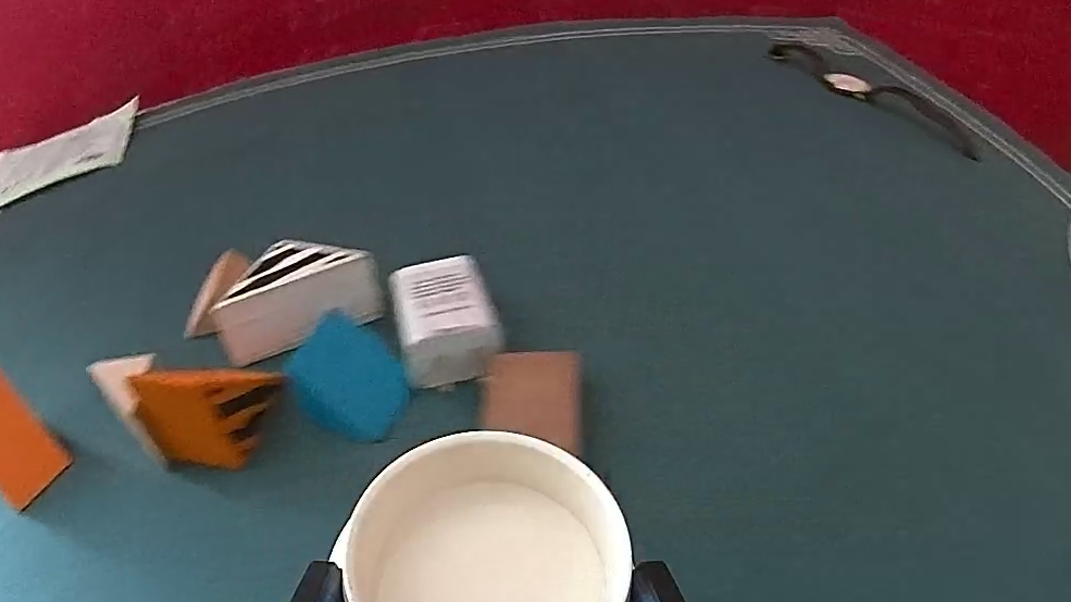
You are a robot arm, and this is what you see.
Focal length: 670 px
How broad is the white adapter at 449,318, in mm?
That'd be about 33 mm.

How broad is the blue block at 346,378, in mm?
That'd be about 39 mm.

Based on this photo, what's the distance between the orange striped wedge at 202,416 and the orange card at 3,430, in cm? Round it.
Around 10 cm, point to point.

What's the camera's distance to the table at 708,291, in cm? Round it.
Maybe 25 cm.

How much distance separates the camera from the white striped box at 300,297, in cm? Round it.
23 cm from the camera.

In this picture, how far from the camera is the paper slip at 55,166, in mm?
About 400 mm.

